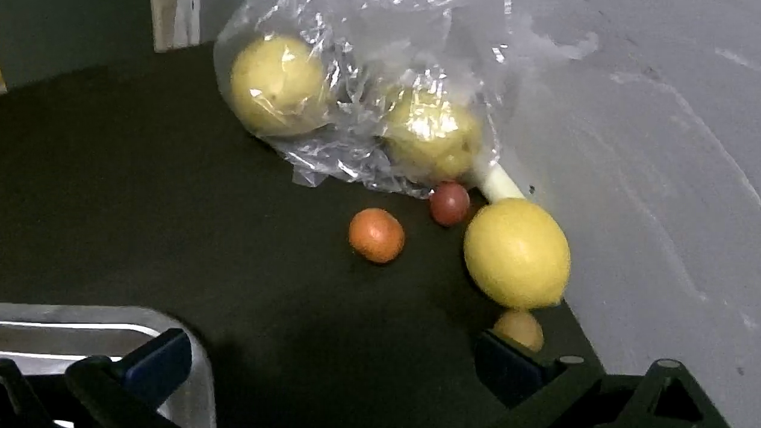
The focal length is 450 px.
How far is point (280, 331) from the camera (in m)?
0.21
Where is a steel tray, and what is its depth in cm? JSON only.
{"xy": [29, 320], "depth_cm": 16.5}
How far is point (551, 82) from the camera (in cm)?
22.1
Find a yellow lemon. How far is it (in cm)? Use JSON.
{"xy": [516, 254], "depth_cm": 20.5}
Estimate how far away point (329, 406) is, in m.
0.19
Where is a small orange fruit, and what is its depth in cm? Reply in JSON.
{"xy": [376, 234], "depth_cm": 22.1}
